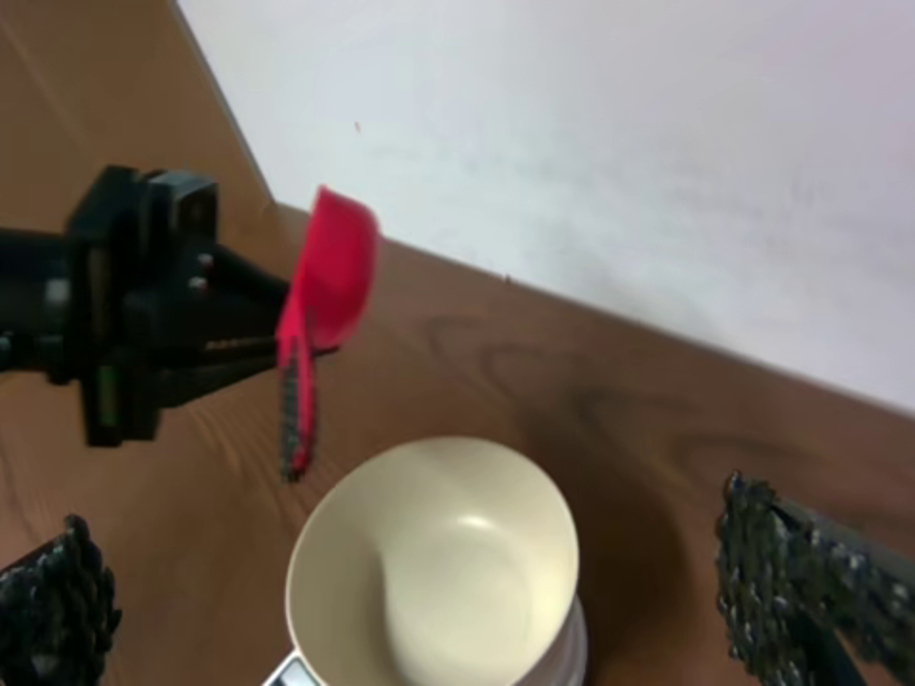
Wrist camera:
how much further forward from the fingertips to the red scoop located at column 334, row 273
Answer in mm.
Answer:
Approx. 135 millimeters.
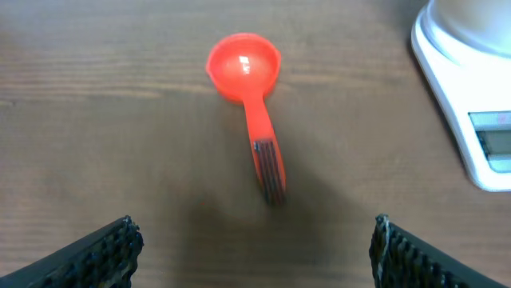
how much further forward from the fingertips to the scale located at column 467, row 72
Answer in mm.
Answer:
Approx. 158 millimeters.
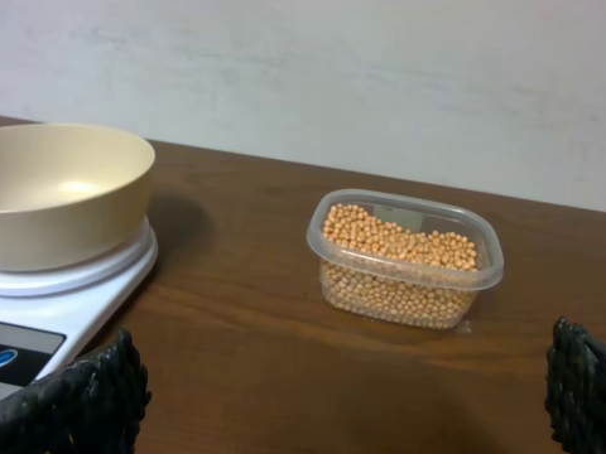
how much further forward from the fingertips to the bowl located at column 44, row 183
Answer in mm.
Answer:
Approx. 280 millimeters.
